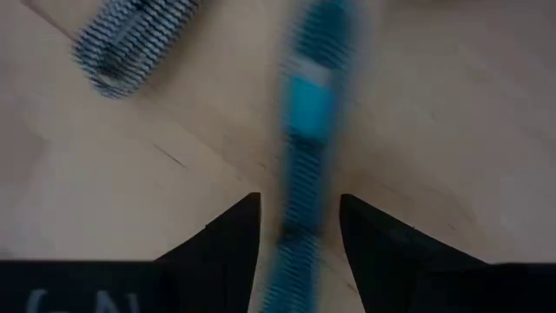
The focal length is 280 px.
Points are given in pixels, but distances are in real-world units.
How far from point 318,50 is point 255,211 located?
64mm

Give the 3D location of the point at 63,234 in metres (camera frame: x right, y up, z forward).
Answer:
(-0.109, -0.038, 0.140)

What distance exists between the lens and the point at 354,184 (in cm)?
11.5

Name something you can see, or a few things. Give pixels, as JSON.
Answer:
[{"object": "grey cable", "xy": [131, 39]}, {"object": "teal-blue USB-C cable", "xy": [306, 130]}]

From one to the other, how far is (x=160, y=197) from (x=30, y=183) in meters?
0.07

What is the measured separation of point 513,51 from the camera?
10.0cm

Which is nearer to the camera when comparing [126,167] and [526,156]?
[526,156]

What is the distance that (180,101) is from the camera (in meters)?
0.12

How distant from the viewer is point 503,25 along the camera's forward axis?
9.9cm

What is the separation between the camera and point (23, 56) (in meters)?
0.13

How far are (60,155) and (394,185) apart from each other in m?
0.15

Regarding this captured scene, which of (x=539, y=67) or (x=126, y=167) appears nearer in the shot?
(x=539, y=67)

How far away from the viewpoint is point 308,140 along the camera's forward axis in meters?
0.11

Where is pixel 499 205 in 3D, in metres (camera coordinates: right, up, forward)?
(0.085, -0.018, 0.108)

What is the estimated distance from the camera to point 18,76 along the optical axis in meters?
0.13

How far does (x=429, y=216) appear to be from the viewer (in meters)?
0.11

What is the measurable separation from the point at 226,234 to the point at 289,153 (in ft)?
0.17
